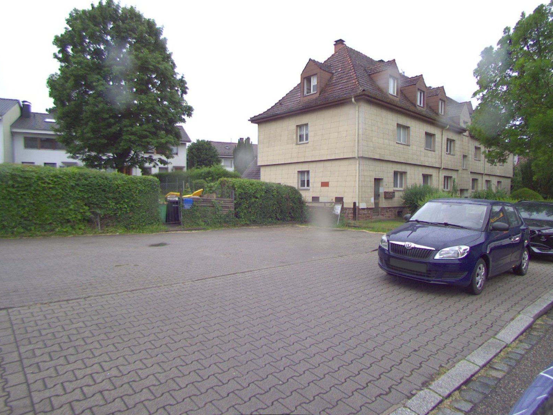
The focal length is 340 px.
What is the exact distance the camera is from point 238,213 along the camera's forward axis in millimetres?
16013

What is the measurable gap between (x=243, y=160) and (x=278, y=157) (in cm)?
1574

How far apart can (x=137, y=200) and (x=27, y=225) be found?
3.33 m

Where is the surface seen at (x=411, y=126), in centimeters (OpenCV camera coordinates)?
(814, -472, 2066)

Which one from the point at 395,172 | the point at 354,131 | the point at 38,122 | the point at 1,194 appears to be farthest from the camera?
the point at 38,122

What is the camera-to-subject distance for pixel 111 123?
1025 inches

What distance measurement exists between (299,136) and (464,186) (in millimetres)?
14836

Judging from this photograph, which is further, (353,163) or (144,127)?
(144,127)

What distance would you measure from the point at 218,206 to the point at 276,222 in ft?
11.3

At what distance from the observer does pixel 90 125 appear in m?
24.8

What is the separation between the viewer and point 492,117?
43.8 ft

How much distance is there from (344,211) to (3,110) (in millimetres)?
35380

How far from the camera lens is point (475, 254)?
204 inches

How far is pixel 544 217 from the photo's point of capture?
30.2 feet

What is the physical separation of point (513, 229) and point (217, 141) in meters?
58.5

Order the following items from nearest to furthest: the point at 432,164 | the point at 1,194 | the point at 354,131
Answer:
the point at 1,194
the point at 354,131
the point at 432,164

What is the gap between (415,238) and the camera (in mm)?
5519

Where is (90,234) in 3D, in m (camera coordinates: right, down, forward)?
(-6.05, 0.84, 11.13)

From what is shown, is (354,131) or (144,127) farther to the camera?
(144,127)

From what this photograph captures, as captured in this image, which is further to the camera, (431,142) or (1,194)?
(431,142)

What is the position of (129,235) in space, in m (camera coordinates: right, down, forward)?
(-4.84, 0.88, 11.33)

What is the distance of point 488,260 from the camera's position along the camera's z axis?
543 cm

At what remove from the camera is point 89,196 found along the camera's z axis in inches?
455
